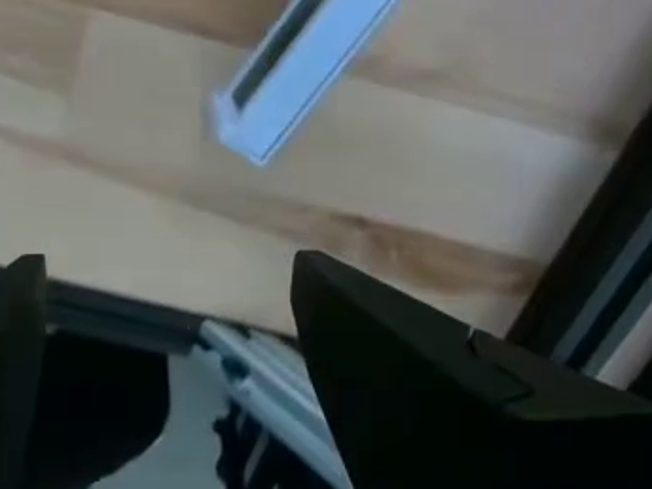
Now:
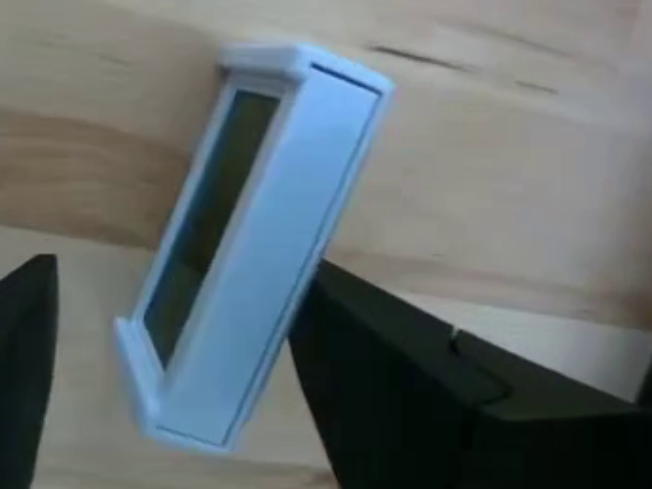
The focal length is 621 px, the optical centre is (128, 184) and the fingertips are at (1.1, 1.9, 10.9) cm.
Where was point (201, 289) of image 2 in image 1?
[265, 77]
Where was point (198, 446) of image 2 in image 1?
[246, 156]
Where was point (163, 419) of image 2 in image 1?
[230, 136]
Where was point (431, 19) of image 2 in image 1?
out of view
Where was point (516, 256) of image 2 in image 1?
[509, 78]
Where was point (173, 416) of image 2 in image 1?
[236, 135]
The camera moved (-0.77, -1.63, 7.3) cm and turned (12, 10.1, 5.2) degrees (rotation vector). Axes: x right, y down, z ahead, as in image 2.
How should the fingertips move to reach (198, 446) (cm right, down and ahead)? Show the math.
Match in image 1: (246, 156)
Lens distortion: small
Without the rotation = (246, 156) rotated by (-12, -10.1, -5.2) degrees = (139, 281)
Parallax in y = 281 - 446 = -165 px
Pixels from centre = 281 - 184 = 97 px
Depth = (focal length · move down - pixels from centre · move ahead) / parallax = (621 · (-1.63) - 97 · 7.3) / (-165) = (-1012.23 - 708.1) / (-165) = -1720.33 / (-165) = 10.4 cm
Right of the camera = (x - centre x) · depth / focal length = (198 - 128) · 10.4 / 621 = 1.2 cm
Down from the camera = (y - centre y) · depth / focal length = (446 - 184) · 10.4 / 621 = 4.4 cm
From the fingertips = (right, down, depth) - fingertips = (1.2, 4.4, 10.4) - (1.1, 1.9, 10.9) = (0.1, 2.5, -0.5) cm
Would the fingertips close on that exact spot? no
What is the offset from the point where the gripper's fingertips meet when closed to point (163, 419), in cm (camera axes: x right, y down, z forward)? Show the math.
Match in image 1: (230, 136)
Lens distortion: small
Without the rotation = (230, 136) rotated by (-12, -10.1, -5.2) degrees = (121, 263)
Parallax in y = 263 - 419 = -156 px
Pixels from centre = 263 - 184 = 79 px
Depth = (focal length · move down - pixels from centre · move ahead) / parallax = (621 · (-1.63) - 79 · 7.3) / (-156) = (-1012.23 - 576.7) / (-156) = -1588.93 / (-156) = 10.2 cm
Right of the camera = (x - centre x) · depth / focal length = (163 - 128) · 10.2 / 621 = 0.6 cm
Down from the camera = (y - centre y) · depth / focal length = (419 - 184) · 10.2 / 621 = 3.9 cm
From the fingertips = (right, down, depth) - fingertips = (0.6, 3.9, 10.2) - (1.1, 1.9, 10.9) = (-0.5, 2.0, -0.7) cm
Would the fingertips close on that exact spot? maybe
